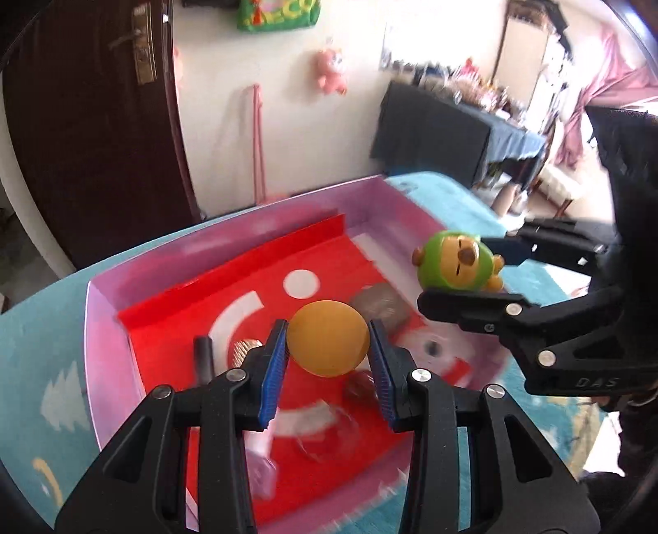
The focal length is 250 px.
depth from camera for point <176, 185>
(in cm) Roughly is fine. 74 cm
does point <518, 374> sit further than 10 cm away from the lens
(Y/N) Y
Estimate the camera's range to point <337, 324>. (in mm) 112 mm
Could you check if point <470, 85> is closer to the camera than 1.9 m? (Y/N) Y
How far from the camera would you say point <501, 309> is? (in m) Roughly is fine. 0.09 m
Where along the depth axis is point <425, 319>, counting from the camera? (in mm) 228 mm
